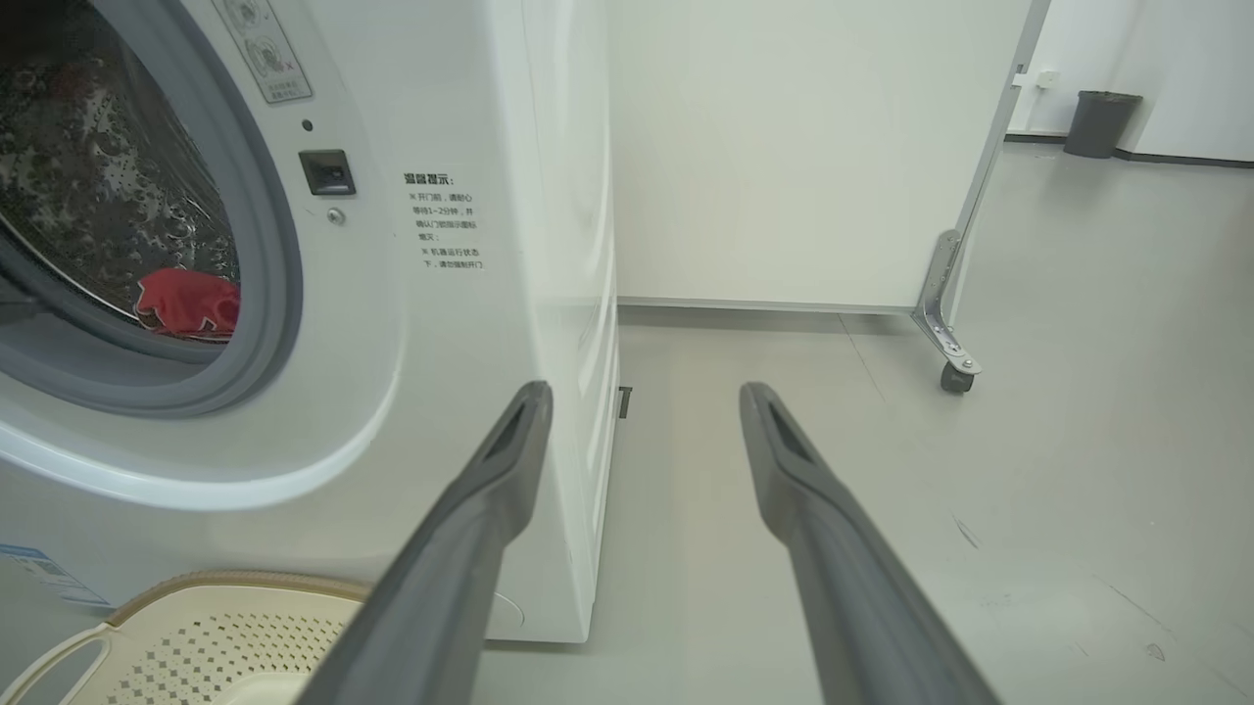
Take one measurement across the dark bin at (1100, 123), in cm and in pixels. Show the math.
Real size ≈ 23.1 cm
Opposite edges: (1073, 116), (1123, 130)
Size in the image = √((1123 − 1073)² + (130 − 116)²) = 52 px
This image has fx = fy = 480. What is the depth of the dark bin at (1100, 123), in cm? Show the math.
Depth = focal length × real size / size in the image = 480 × 23.1 / 52 = 213.2 cm
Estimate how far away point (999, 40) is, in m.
0.626
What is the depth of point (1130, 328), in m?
0.952
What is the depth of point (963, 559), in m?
0.542
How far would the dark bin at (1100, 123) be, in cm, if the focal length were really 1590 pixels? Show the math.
Depth = focal length × real size / size in the image = 1590 × 23.1 / 52 = 706.3 cm
